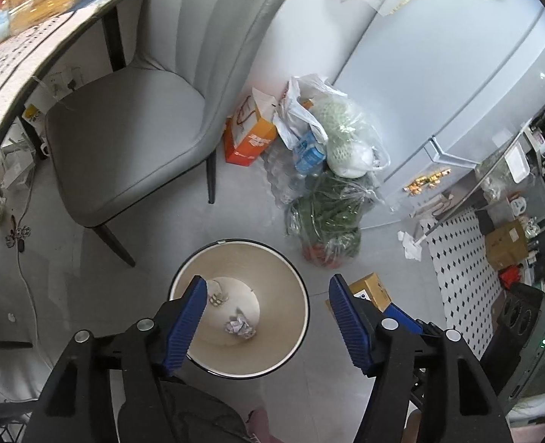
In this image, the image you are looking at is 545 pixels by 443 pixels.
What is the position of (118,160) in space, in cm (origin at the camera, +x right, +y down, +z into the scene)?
(-29.9, -12.0, 37.4)

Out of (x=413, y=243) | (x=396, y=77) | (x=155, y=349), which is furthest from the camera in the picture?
(x=413, y=243)

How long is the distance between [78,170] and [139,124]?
16.6 centimetres

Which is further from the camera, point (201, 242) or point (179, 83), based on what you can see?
point (201, 242)

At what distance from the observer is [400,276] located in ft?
3.453

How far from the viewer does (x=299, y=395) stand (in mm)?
704

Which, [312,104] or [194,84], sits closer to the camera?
[194,84]

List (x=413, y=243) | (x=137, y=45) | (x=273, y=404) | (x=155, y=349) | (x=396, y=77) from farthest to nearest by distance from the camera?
(x=413, y=243)
(x=273, y=404)
(x=396, y=77)
(x=137, y=45)
(x=155, y=349)

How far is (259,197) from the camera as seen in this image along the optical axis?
3.145 ft

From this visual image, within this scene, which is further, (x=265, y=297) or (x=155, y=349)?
(x=265, y=297)

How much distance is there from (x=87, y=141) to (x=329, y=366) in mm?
1064

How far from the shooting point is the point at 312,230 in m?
0.803

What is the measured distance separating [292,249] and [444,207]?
104.5 cm

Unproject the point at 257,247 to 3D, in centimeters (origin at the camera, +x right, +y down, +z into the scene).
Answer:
(-2.6, 4.6, 41.1)

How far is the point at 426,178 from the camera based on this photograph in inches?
25.24

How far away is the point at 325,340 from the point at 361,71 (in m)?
1.036

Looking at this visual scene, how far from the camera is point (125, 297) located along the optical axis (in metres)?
0.650

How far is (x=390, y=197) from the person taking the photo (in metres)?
0.722

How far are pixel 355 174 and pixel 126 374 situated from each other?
0.718m

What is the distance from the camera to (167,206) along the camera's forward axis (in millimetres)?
814

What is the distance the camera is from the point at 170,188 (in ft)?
2.766

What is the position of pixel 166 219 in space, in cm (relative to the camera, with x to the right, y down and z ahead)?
(-38.8, -0.5, 79.7)

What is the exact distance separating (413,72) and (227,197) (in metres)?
0.814
